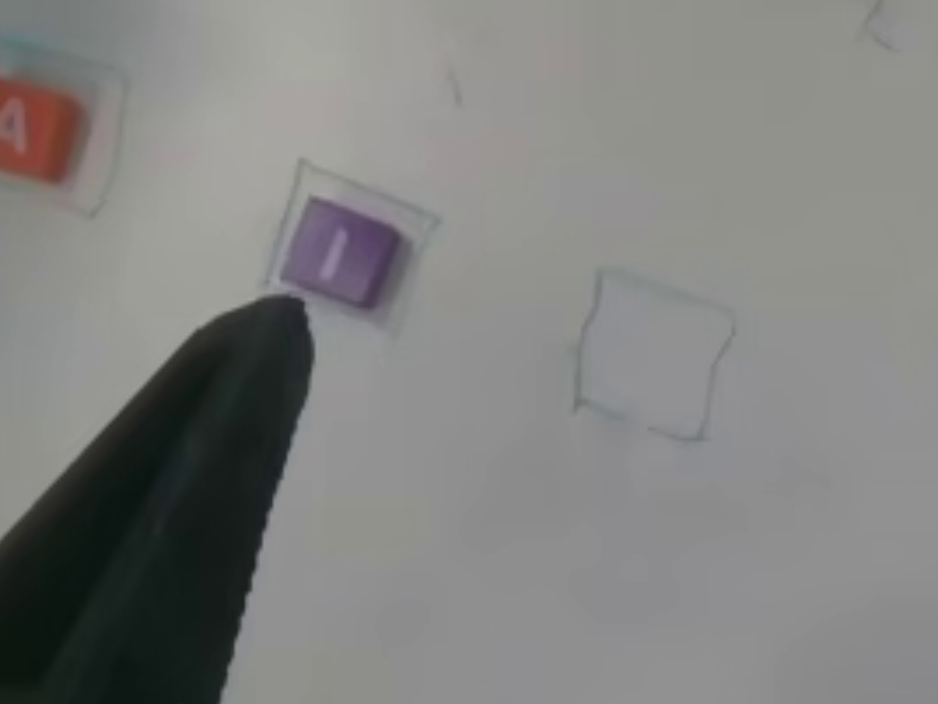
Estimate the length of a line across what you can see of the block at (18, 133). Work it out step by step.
True size ≈ 3.1 cm
Opposite edges: (8, 174), (31, 85)
Size in the image = sqrt((31 - 8)^2 + (174 - 85)^2) = 92 px
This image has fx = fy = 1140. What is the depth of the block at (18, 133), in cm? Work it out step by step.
Distance = focal length * true size / size in the image = 1140 * 3.1 / 92 = 38.4 cm
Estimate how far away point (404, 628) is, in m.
0.391
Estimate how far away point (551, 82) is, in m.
0.396
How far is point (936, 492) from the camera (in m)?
0.394
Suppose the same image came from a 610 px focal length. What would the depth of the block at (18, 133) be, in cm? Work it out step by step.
Distance = focal length * true size / size in the image = 610 * 3.1 / 92 = 20.6 cm
